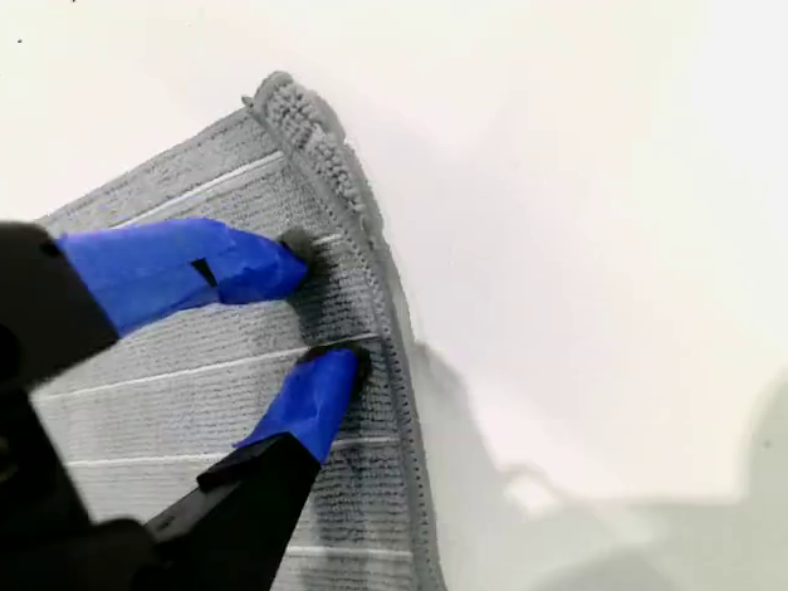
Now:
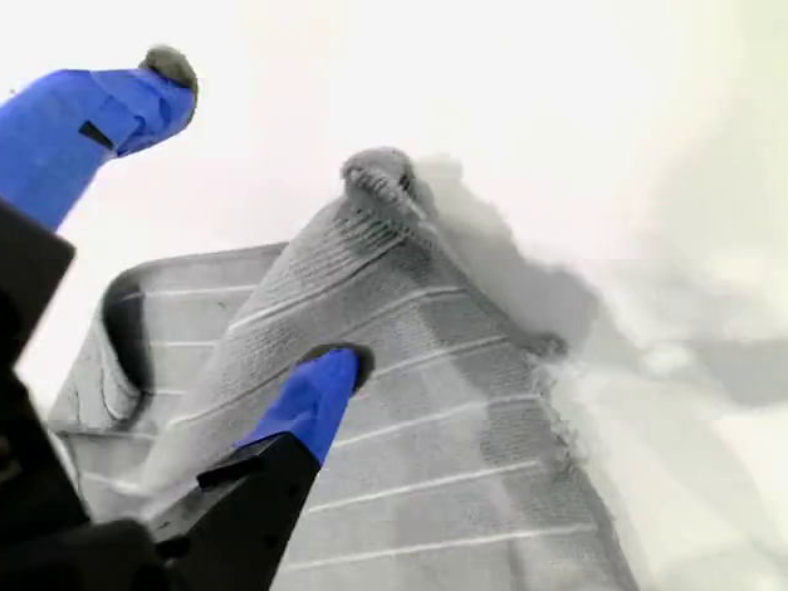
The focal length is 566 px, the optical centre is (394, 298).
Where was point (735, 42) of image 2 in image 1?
out of view
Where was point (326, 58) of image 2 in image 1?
out of view
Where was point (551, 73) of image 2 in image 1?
out of view
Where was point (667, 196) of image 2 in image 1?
out of view
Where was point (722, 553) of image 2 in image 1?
out of view
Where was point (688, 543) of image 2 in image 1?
out of view
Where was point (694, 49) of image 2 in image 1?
out of view
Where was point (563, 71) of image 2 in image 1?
out of view
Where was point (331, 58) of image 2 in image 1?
out of view
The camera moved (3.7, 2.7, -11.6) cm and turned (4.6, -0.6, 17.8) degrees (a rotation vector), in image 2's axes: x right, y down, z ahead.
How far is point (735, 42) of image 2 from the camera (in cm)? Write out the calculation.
Same point in image 1: out of view, so can't triangulate
Estimated depth ~ 13.5 cm
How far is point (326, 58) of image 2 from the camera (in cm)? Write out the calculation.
Same point in image 1: out of view, so can't triangulate
Estimated depth ~ 18.7 cm
